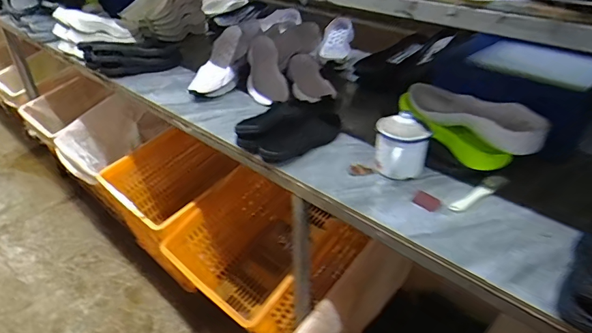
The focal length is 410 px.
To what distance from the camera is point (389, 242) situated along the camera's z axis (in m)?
0.751

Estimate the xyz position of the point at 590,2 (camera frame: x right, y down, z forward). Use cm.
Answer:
(34.9, -19.5, 48.7)

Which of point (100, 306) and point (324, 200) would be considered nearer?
point (324, 200)

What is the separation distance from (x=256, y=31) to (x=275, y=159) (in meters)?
0.729

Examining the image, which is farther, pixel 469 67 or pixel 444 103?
pixel 469 67

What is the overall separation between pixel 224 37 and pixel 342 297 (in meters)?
0.865

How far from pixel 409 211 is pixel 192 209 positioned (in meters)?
0.843

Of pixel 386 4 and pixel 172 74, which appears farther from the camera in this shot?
pixel 172 74

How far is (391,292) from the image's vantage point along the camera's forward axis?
1.107m

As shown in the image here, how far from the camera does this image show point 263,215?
1.772 meters

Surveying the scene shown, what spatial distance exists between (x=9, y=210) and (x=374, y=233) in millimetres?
2262

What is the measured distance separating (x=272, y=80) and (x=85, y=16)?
732mm

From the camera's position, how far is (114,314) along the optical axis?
1688mm

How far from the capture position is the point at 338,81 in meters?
1.311

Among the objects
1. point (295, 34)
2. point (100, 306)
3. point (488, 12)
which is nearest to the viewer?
point (488, 12)

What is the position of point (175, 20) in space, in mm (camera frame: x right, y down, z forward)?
(-485, -586, 1651)

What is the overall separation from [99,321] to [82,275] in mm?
336

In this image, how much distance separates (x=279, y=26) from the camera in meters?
1.629

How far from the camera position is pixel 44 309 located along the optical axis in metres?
1.711

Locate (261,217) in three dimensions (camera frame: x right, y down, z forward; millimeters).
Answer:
(-150, 221, 1782)

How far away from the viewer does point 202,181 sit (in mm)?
2048

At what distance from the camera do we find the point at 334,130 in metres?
1.023

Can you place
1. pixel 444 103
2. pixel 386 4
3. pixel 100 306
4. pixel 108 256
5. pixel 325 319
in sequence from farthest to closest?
pixel 108 256
pixel 100 306
pixel 325 319
pixel 444 103
pixel 386 4
